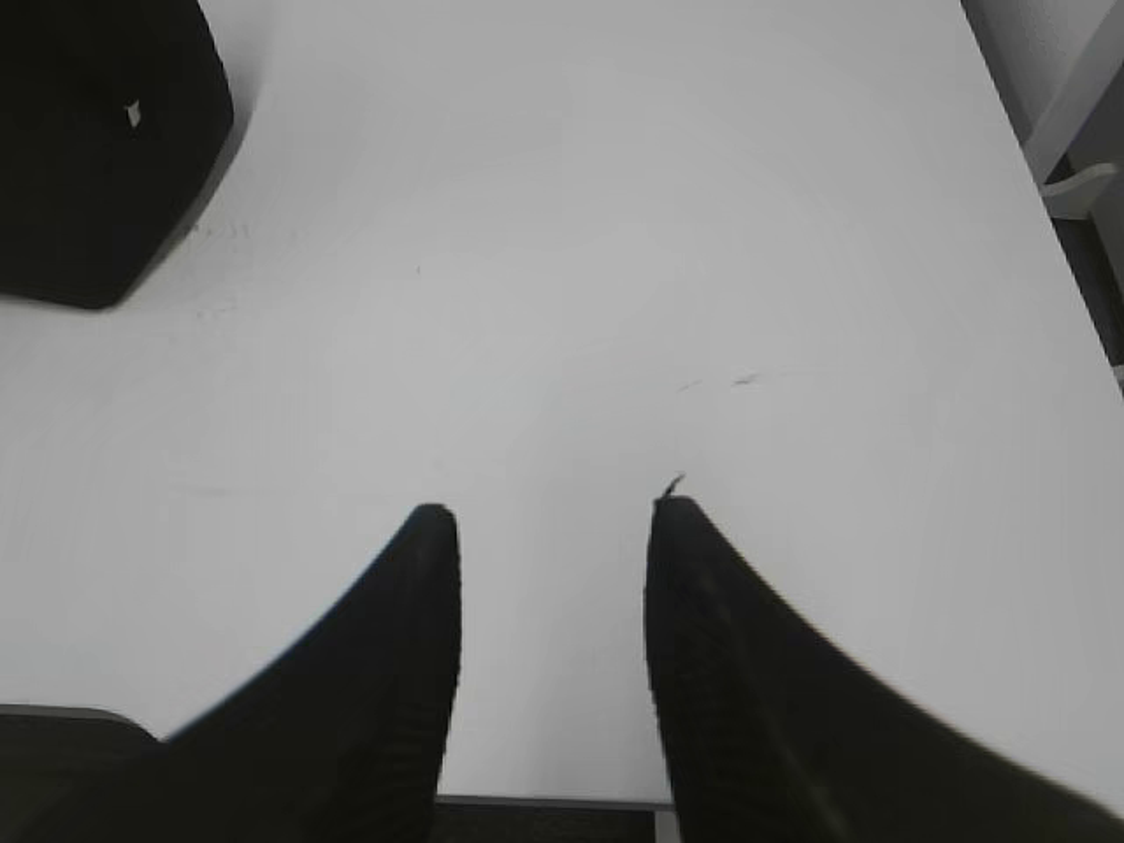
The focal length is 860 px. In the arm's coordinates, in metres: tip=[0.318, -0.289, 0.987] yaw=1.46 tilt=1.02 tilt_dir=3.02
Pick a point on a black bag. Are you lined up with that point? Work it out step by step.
Black bag: at (106, 143)
Going straight down, the gripper lands at: (543, 812)
Gap right in the picture ≈ -0.175 m
Gap up in the picture ≈ 0.235 m
Picture right, in the arm's axes = (cos(yaw), sin(yaw)) = (cos(1.46), sin(1.46)) = (0.111, 0.994)
Picture up, in the arm's axes = (-sin(yaw), cos(yaw)) = (-0.994, 0.111)
Move = gap right · picture right + gap up · picture up = -0.175 · (0.111, 0.994) + 0.235 · (-0.994, 0.111) = (-0.253, -0.148) m
Target = tip + move = (0.318, -0.289) + (-0.253, -0.148) = (0.065, -0.437) m
Distance to move = √((-0.253)² + (-0.148)²) = 0.293 m
Lined up (within 0.02 m)? 0.293 ≥ 0.02, so no
